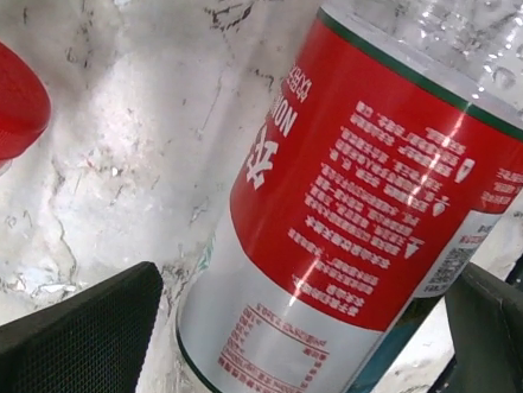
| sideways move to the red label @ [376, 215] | Right 1.7 centimetres |
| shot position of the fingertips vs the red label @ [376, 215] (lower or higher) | Lower |
